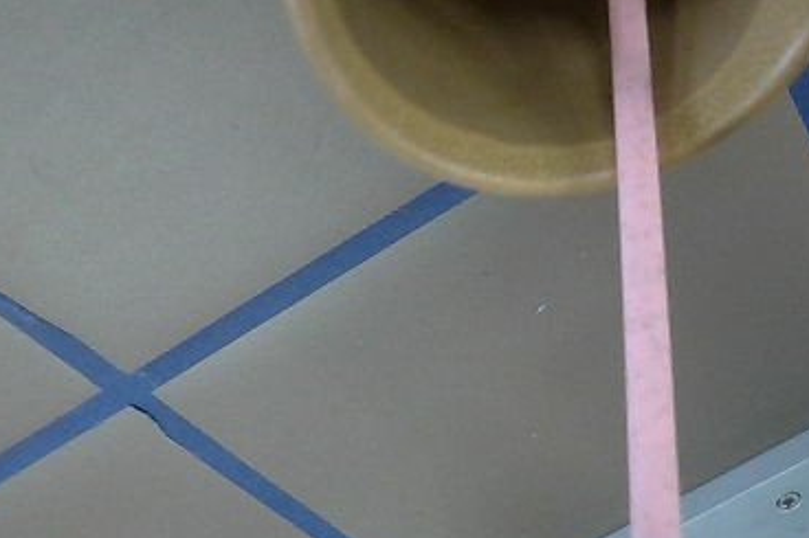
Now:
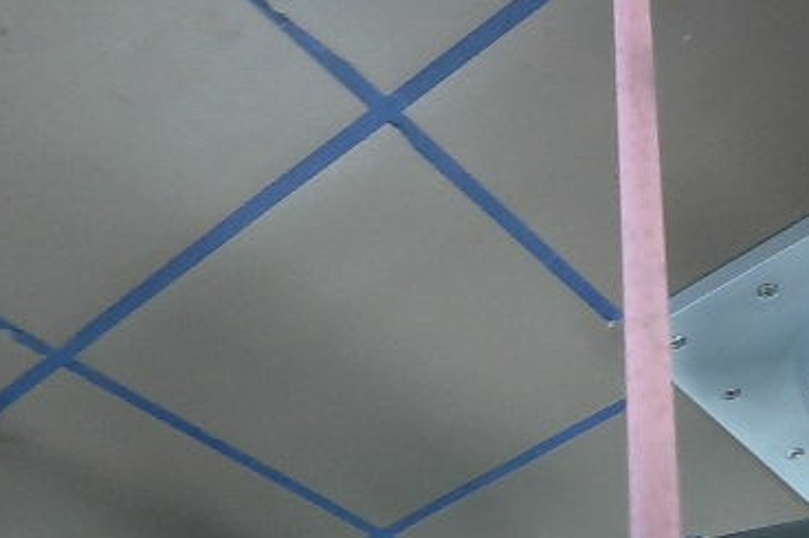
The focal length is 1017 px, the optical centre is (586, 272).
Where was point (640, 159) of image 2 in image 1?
moved
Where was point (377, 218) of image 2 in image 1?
[112, 519]
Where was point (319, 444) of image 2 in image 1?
out of view
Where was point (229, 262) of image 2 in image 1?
out of view
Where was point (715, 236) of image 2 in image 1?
[567, 523]
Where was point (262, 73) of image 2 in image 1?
out of view
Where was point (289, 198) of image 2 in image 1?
out of view
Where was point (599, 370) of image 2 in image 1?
out of view
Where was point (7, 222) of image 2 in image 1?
out of view
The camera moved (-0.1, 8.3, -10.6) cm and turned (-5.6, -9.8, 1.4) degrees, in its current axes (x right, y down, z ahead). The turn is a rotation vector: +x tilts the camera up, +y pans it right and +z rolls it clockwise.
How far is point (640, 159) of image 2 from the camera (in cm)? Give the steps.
Match in image 1: it moved, so can't triangulate
Depth by eye ≈ 17.7 cm
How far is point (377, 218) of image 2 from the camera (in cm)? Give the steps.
Match in image 1: (112, 519)
Lens distortion: small
Corrected for the turn = (112, 519) rotated by (5.6, 9.8, -1.4) degrees = (321, 413)
Parallax in y = 413 - 218 = 195 px
Pixels from centre = 413 - 272 = 141 px
Depth = (focal length * move down - pixels from centre * move ahead) / parallax = (1017 * 8.3 - 141 * (-10.6)) / 195 = (8441.1 - (-1494.6)) / 195 = 9935.7 / 195 = 51.0 cm
